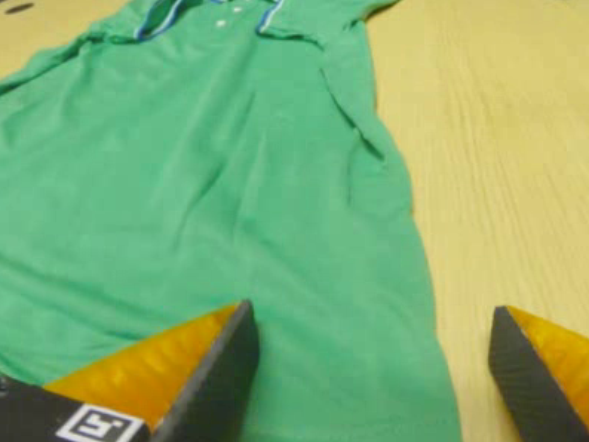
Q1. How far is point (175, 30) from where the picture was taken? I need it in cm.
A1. 46.4

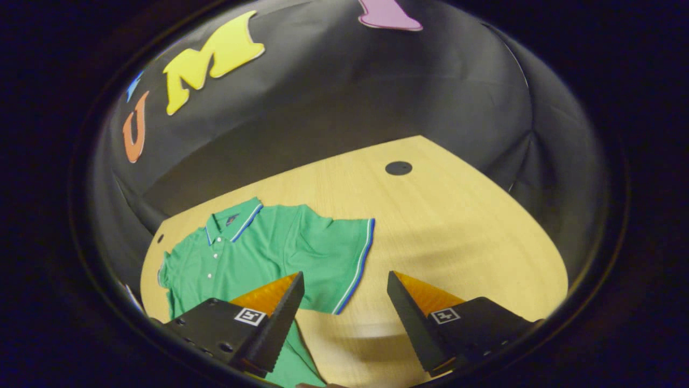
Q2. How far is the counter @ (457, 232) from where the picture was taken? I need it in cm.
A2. 18.6

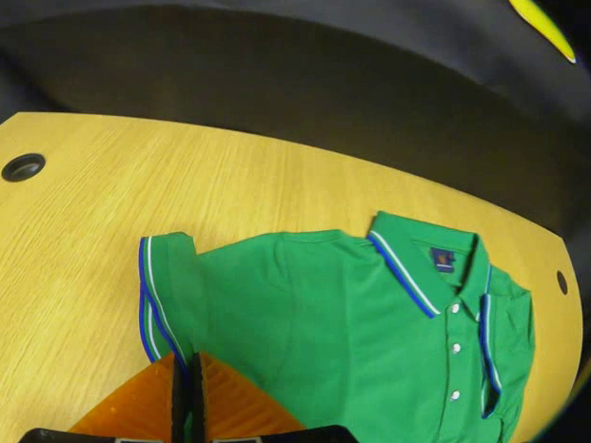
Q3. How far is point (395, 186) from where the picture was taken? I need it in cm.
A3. 33.0

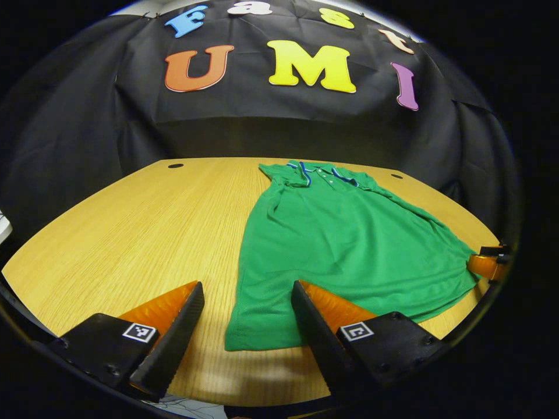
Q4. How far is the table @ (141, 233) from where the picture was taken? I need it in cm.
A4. 20.4

